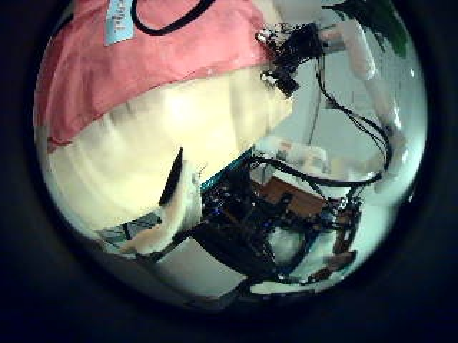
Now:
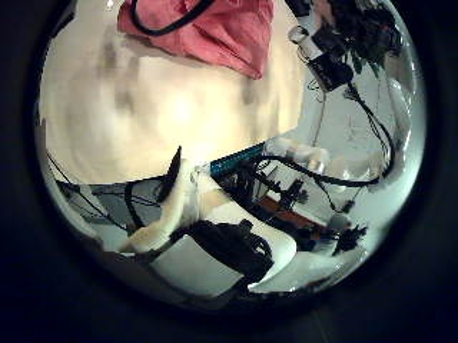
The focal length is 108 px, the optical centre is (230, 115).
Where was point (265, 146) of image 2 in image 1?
[255, 147]
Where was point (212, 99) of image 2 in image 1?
[148, 148]
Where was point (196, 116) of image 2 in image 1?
[141, 170]
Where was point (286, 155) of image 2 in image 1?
[277, 156]
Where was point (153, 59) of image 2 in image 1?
[78, 139]
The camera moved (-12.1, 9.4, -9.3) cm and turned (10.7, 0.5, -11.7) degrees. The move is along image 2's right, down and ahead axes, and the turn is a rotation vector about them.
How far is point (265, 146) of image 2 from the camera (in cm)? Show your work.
Match in image 1: (255, 147)
Lens distortion: small
Corrected for the turn = (255, 147) rotated by (-10.7, -0.5, 11.7) degrees = (246, 175)
Shift in y = 175 - 146 = 29 px
Pixels from centre = 175 - 115 = 60 px
Depth = (focal length * move down - pixels from centre * move ahead) / shift = (108 * 9.4 - 60 * (-9.3)) / 29 = (1015.2 - (-558)) / 29 = 1573.2 / 29 = 54.2 cm
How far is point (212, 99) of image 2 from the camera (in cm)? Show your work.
Match in image 1: (148, 148)
Lens distortion: too large to triangulate
Depth ~ 24.3 cm
